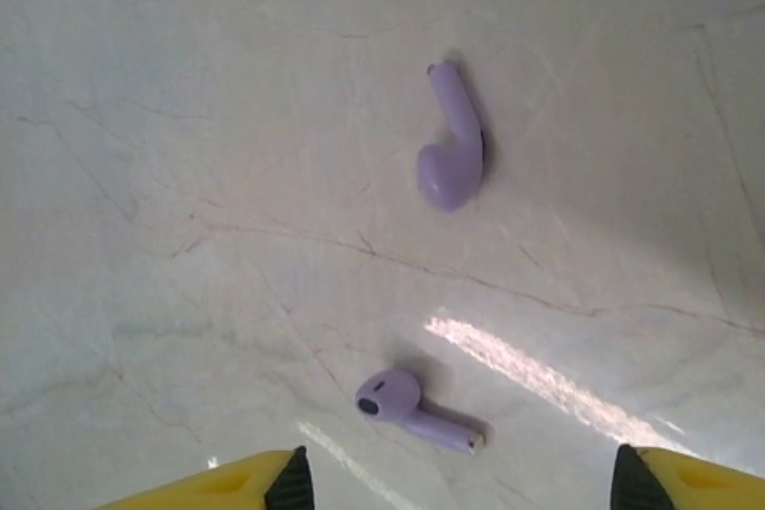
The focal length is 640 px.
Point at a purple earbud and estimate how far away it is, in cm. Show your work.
Pixel: (449, 168)
Edge pixels: (444, 210), (461, 75)
Size in pixels = √((461 - 444)² + (210 - 75)²) = 136 px
True size ≈ 3.0 cm
Distance = focal length × true size / size in pixels = 640 × 3.0 / 136 = 14.1 cm
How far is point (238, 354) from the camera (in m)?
0.202
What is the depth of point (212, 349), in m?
0.210
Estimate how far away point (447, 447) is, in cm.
15.4
